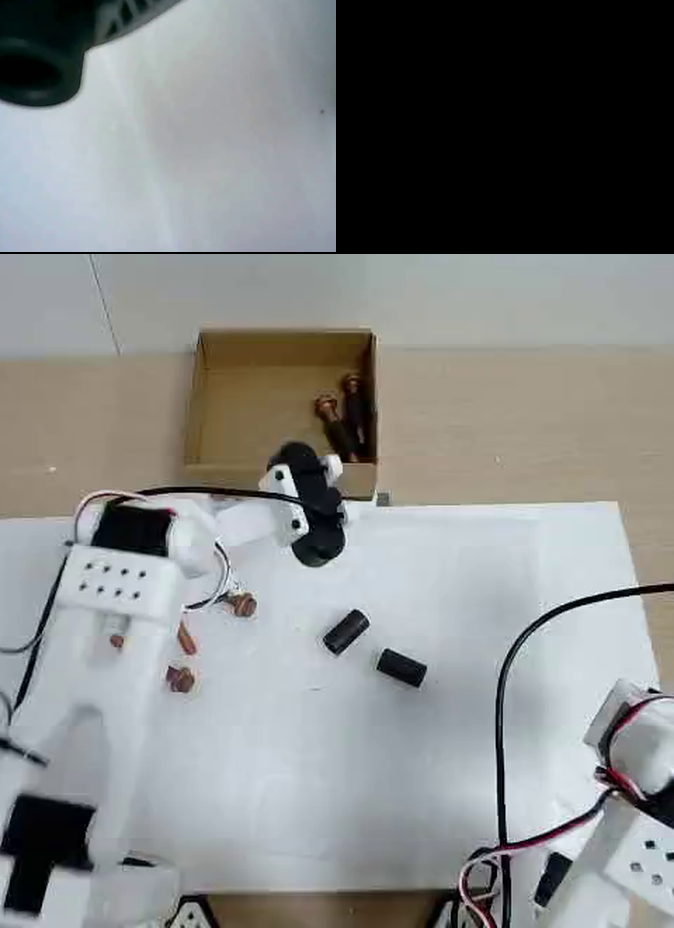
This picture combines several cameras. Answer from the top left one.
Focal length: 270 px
Pixel 246,155 sits 9.1 inches from the camera.
Pixel 214,237 sits 9.3 inches from the camera.
Pixel 276,23 sits 9.0 inches from the camera.
Pixel 182,152 sits 9.4 inches from the camera.
Pixel 282,107 sits 9.0 inches from the camera.
Pixel 282,129 sits 9.0 inches from the camera.
Relative to the camera, pixel 168,247 sits at a depth of 9.5 inches.
